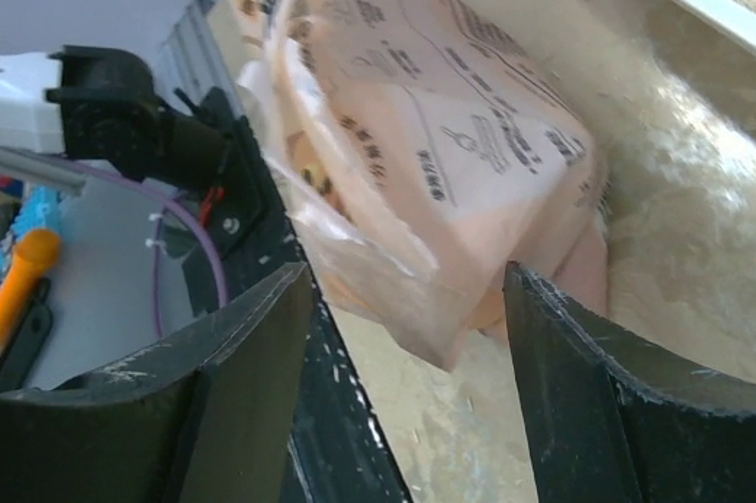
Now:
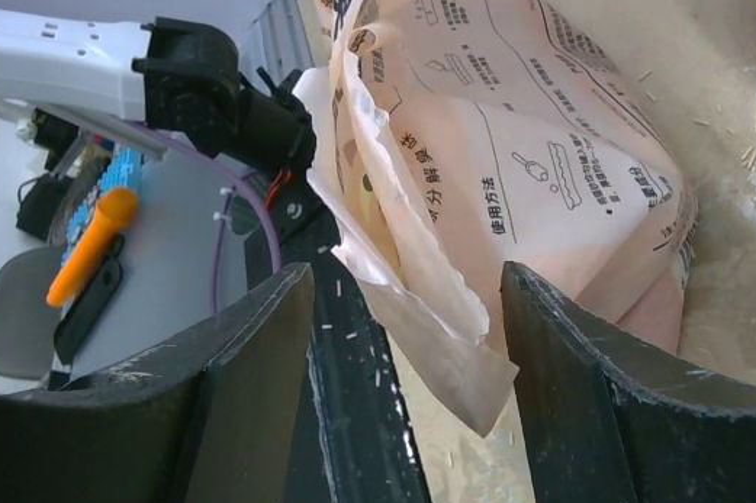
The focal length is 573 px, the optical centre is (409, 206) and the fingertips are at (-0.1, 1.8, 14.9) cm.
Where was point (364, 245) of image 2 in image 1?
[325, 207]
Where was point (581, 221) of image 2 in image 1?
[510, 182]
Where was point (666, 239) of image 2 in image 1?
[585, 194]
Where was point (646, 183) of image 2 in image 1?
[562, 144]
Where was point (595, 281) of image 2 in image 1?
[528, 235]
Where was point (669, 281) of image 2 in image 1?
[593, 235]
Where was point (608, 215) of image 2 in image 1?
[533, 174]
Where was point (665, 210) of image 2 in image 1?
[581, 168]
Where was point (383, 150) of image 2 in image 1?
[329, 128]
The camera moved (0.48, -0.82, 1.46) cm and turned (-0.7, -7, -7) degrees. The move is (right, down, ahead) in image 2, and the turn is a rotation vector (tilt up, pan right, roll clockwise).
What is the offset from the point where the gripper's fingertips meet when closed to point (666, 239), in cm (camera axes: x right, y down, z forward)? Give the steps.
Match in image 1: (585, 194)
Lens distortion: small
Corrected for the turn = (585, 194) rotated by (0.7, 7, 7) degrees = (665, 213)
Parallax in y = 213 - 239 = -26 px
Pixels from centre = 213 - 206 = 7 px
Depth = (focal length * move down - pixels from centre * move ahead) / parallax = (573 * (-0.82) - 7 * 1.46) / (-26) = (-469.86 - 10.22) / (-26) = -480.08 / (-26) = 18.5 cm
Right of the camera = (x - centre x) * depth / focal length = (666 - 409) * 18.5 / 573 = 8.3 cm
Down from the camera = (y - centre y) * depth / focal length = (239 - 206) * 18.5 / 573 = 1.1 cm
From the fingertips = (right, down, depth) - fingertips = (8.3, 1.1, 18.5) - (-0.1, 1.8, 14.9) = (8.4, -0.7, 3.6) cm
Would closing now pinch that exact spot? no
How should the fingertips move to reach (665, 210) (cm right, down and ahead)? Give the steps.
Match in image 1: (581, 168)
Lens distortion: small
Corrected for the turn = (581, 168) rotated by (0.7, 7, 7) degrees = (665, 186)
Parallax in y = 186 - 210 = -24 px
Pixels from centre = 186 - 206 = -20 px
Depth = (focal length * move down - pixels from centre * move ahead) / parallax = (573 * (-0.82) - (-20) * 1.46) / (-24) = (-469.86 - (-29.2)) / (-24) = -440.66 / (-24) = 18.4 cm
Right of the camera = (x - centre x) * depth / focal length = (665 - 409) * 18.4 / 573 = 8.2 cm
Down from the camera = (y - centre y) * depth / focal length = (210 - 206) * 18.4 / 573 = 0.1 cm
From the fingertips = (right, down, depth) - fingertips = (8.2, 0.1, 18.4) - (-0.1, 1.8, 14.9) = (8.3, -1.7, 3.5) cm
Would closing now pinch that exact spot? no
